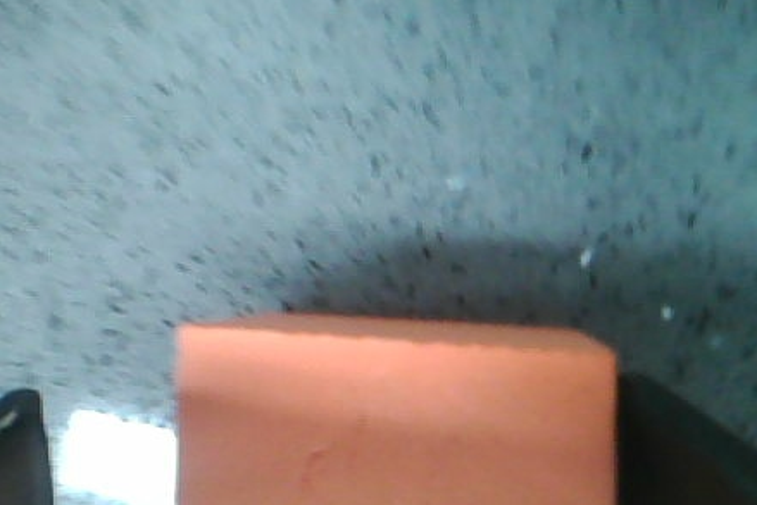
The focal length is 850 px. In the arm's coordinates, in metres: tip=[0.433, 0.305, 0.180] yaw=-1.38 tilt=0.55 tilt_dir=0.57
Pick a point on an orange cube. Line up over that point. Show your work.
Orange cube: at (394, 485)
Going straight down, the gripper lands at: (345, 447)
Gap right in the image ≈ 0.006 m
Gap up in the image ≈ -0.004 m
Image right, in the arm's axes = (cos(yaw), sin(yaw)) = (cos(-1.38), sin(-1.38)) = (0.190, -0.982)
Image up, in the arm's axes = (-sin(yaw), cos(yaw)) = (0.982, 0.190)
Move = gap right × image right + gap up × image up = 0.006 × (0.190, -0.982) + (-0.004) × (0.982, 0.190) = (-0.003, -0.007) m
Goal = tip + move = (0.433, 0.305) + (-0.003, -0.007) = (0.430, 0.298) m
Distance to move = √((-0.003)² + (-0.007)²) = 0.008 m
Lined up to begin with (within 0.02 m)? 0.008 < 0.02, so yes
